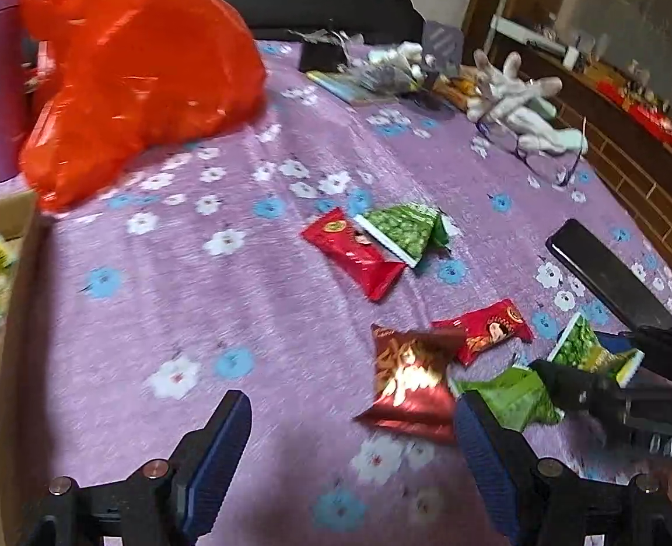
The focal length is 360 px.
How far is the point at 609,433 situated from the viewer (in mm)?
118

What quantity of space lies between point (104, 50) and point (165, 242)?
162 mm

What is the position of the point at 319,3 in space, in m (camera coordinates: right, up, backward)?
(-0.079, 1.094, -1.148)

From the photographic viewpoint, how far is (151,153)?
0.279 meters

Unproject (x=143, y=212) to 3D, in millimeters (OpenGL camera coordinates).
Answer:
(-139, 46, -231)

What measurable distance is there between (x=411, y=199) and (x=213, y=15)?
0.815 ft

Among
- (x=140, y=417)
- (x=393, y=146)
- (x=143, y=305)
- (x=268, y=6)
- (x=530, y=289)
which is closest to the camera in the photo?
(x=140, y=417)

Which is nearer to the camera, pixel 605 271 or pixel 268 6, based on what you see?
pixel 605 271

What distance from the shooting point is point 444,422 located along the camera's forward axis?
0.512 ft

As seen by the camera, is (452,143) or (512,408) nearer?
(512,408)

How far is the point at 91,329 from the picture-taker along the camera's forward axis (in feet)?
0.557

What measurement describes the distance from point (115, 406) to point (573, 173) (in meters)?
0.506

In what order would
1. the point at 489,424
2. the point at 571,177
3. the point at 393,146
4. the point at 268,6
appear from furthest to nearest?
the point at 268,6
the point at 571,177
the point at 393,146
the point at 489,424

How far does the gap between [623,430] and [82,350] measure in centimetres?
27.6

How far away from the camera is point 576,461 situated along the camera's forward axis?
15.5 cm

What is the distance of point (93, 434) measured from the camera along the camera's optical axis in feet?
0.438

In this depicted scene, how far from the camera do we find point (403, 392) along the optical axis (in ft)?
0.532

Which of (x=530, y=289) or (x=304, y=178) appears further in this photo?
(x=304, y=178)

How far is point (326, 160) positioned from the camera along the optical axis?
0.976 ft

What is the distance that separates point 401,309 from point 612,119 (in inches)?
39.62

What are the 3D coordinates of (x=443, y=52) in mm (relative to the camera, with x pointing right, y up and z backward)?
(135, 292, -390)

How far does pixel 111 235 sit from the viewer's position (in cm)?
21.3

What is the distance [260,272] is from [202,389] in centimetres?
8.1
